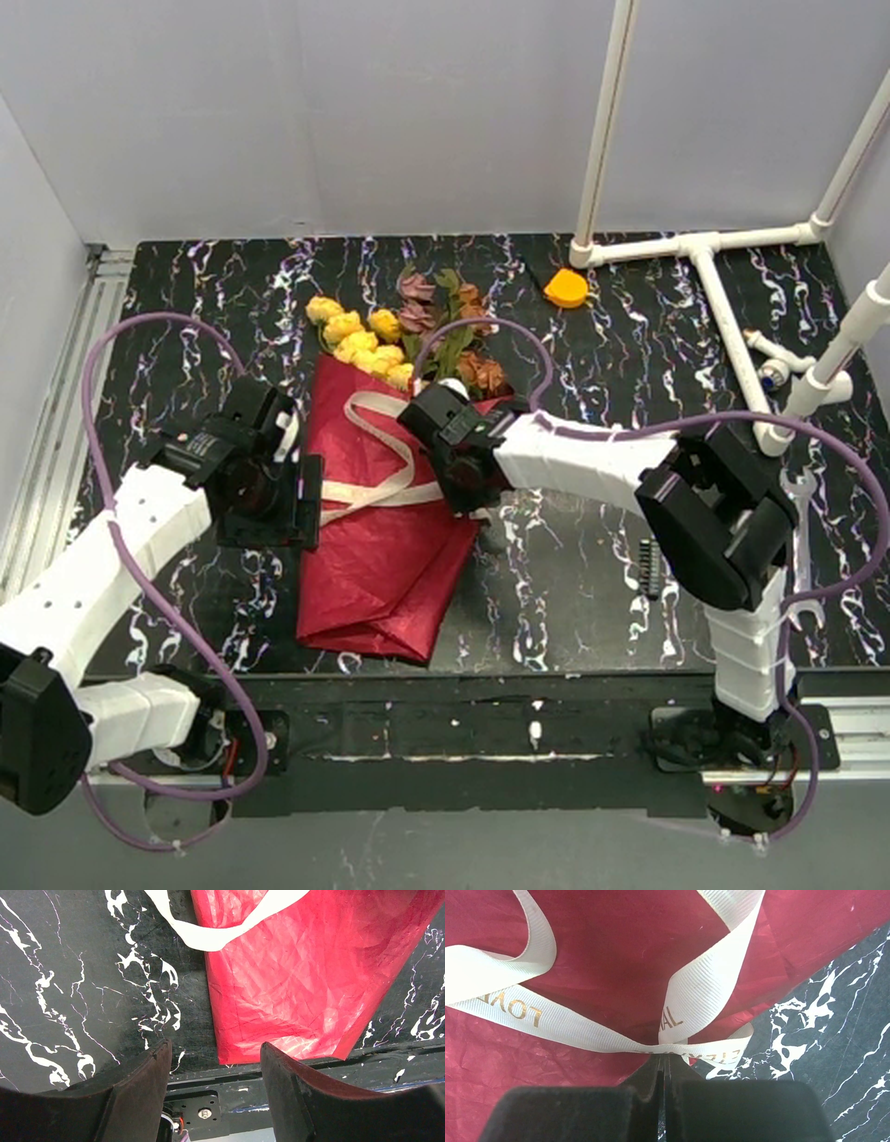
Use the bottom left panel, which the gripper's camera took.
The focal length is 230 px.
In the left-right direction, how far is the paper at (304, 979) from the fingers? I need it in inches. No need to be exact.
right: 3 in
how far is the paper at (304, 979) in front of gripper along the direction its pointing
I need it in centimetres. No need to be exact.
roughly 6 cm
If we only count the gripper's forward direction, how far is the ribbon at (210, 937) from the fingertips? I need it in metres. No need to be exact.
roughly 0.06 m
